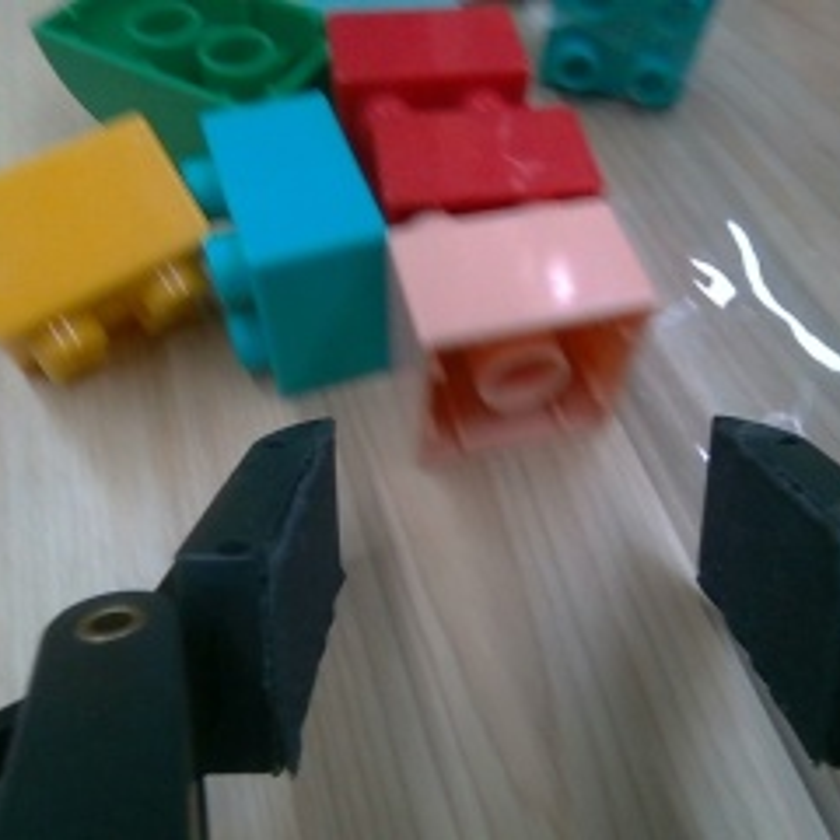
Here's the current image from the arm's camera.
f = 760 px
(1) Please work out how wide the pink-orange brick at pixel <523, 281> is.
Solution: 0.030m
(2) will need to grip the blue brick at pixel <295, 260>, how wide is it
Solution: 0.024m
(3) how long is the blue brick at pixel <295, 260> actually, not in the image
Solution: 0.042m
